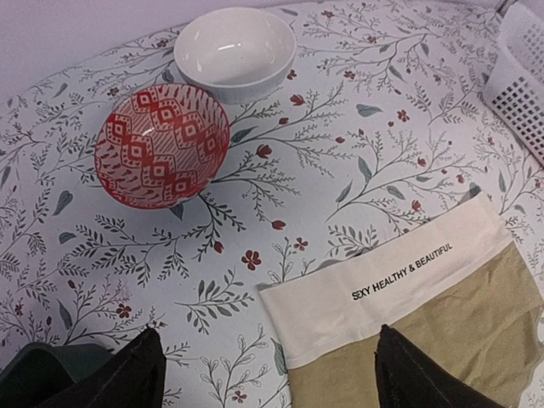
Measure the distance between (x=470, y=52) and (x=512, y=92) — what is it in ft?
0.503

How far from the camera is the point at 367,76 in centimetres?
32.1

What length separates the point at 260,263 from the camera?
0.248 meters

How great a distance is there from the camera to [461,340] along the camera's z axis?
228mm

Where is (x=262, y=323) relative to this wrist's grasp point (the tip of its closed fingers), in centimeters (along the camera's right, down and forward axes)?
(-0.7, 5.3, 13.8)

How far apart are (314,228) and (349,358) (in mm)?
123

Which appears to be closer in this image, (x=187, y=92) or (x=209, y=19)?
(x=187, y=92)

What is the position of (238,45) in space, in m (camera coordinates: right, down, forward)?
(-0.034, -0.168, 0.284)

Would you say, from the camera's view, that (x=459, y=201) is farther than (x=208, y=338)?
Yes

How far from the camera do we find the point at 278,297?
0.786 feet

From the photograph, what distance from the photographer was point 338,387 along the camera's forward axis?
0.215m

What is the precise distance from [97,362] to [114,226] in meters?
0.127

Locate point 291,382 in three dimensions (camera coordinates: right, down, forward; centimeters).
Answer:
(1.9, 15.8, 21.6)

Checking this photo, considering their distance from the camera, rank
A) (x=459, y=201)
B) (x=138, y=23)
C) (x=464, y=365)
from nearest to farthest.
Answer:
(x=464, y=365) < (x=459, y=201) < (x=138, y=23)

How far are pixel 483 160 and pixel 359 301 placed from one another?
242 mm

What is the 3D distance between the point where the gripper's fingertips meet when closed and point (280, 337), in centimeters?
15.0

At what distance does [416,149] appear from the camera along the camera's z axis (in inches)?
11.53

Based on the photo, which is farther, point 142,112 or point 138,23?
point 138,23

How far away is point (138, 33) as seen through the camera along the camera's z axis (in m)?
0.323

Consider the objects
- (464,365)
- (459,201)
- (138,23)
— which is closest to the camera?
(464,365)

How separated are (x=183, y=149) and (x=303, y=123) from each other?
0.125m

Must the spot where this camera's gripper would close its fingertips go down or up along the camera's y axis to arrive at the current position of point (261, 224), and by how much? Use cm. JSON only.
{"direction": "up", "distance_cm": 3.0}

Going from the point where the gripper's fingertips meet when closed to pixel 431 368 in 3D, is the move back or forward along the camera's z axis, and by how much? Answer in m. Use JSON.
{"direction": "back", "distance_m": 0.032}

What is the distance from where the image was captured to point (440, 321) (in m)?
0.235

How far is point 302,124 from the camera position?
11.54 inches

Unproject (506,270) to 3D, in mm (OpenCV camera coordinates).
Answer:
(275, 82, 253)

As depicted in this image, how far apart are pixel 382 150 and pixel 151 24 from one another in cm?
33.4
